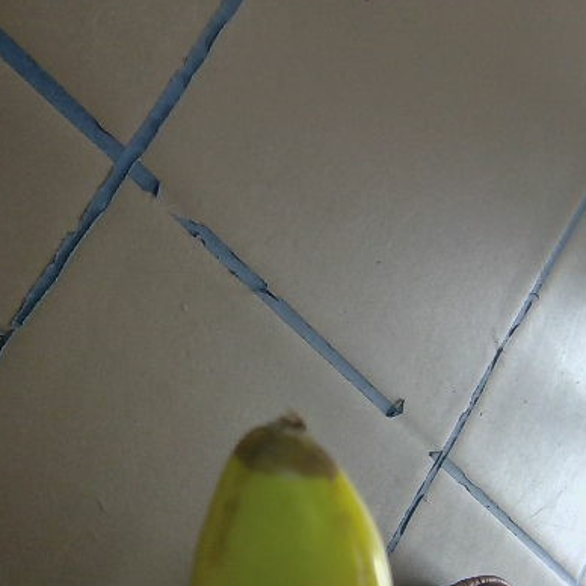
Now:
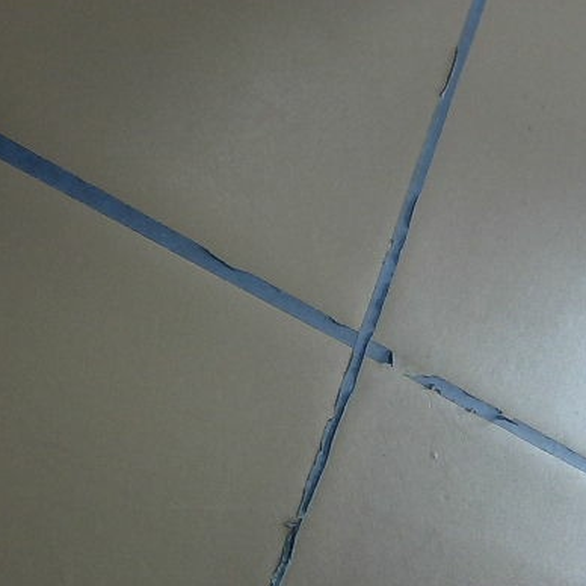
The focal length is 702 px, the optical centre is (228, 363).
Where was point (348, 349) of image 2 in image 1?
[108, 162]
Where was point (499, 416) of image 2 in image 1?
[263, 288]
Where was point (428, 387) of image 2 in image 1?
[192, 234]
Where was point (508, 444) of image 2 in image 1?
[266, 320]
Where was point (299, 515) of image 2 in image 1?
[12, 326]
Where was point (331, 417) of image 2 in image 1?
[73, 231]
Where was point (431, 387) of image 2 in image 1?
[195, 235]
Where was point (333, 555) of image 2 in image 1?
[44, 379]
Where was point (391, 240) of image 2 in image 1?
[185, 59]
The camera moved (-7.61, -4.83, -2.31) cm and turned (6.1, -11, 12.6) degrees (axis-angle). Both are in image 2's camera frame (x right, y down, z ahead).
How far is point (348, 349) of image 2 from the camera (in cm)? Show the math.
Match in image 1: (108, 162)
Lens distortion: small
Corrected for the turn = (108, 162) rotated by (-6.1, 11, -12.6) degrees = (213, 258)
Shift in x = 213 - 348 = -135 px
Pixels from centre = 213 - 228 = -15 px
Depth = (focal length * move right - pixels from centre * move ahead) / shift = (702 * (-7.61) - (-15) * (-2.31)) / (-135) = (-5342.22 - 34.65) / (-135) = -5376.87 / (-135) = 39.8 cm
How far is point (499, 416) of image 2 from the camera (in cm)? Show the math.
Match in image 1: (263, 288)
Lens distortion: small
Corrected for the turn = (263, 288) rotated by (-6.1, 11, -12.6) degrees = (390, 341)
Shift in x = 390 - 499 = -109 px
Pixels from centre = 390 - 228 = 162 px
Depth = (focal length * move right - pixels from centre * move ahead) / shift = (702 * (-7.61) - 162 * (-2.31)) / (-109) = (-5342.22 - (-374.22)) / (-109) = -4968 / (-109) = 45.6 cm
